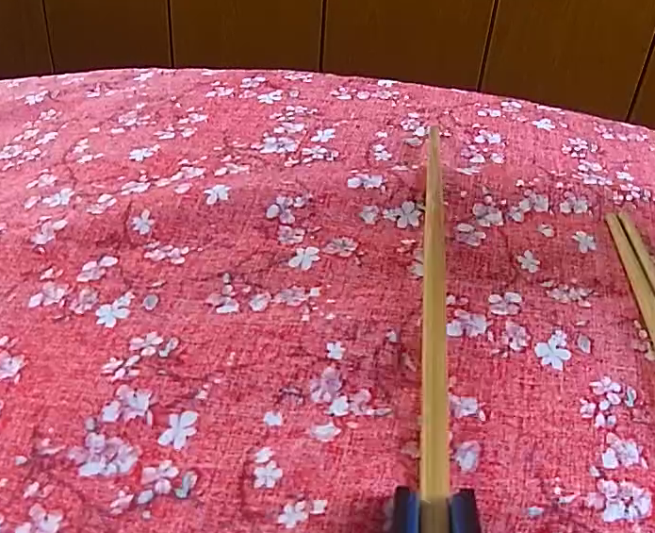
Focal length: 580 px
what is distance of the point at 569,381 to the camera about 5.9 inches
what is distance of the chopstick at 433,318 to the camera about 6.4 inches
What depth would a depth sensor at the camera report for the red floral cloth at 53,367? about 6.0 inches
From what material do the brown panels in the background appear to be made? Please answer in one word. Wood
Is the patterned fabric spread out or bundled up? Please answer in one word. Spread
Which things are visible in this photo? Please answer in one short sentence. The photo shows chopsticks, a red cloth with a blossom pattern, brown panels and part of a dark gripper.
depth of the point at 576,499 about 4.8 inches
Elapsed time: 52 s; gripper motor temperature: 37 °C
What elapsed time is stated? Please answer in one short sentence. The stated elapsed time is 52 seconds.
